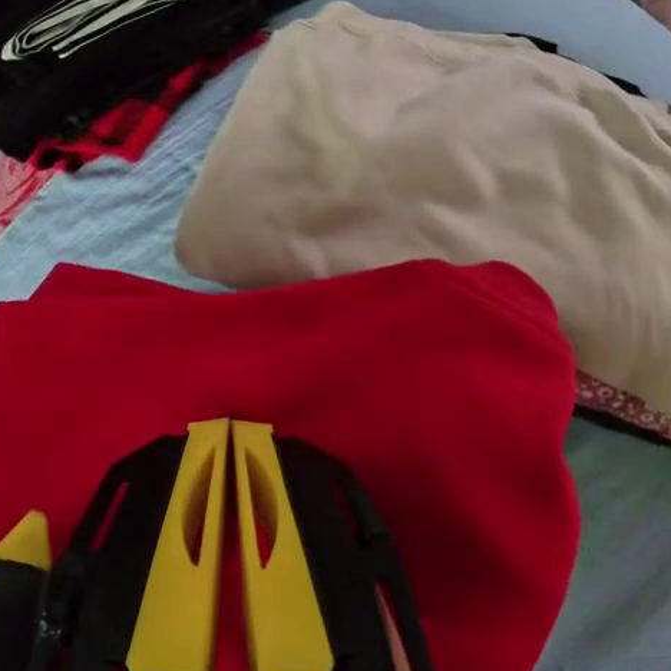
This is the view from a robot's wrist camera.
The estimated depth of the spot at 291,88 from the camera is 264 mm.
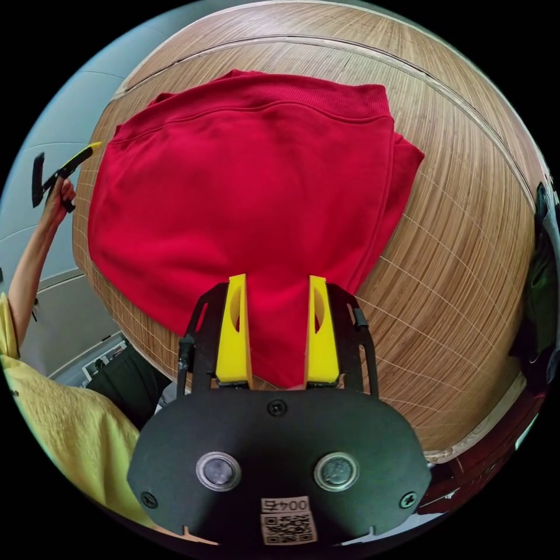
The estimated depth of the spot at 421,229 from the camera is 126 mm.
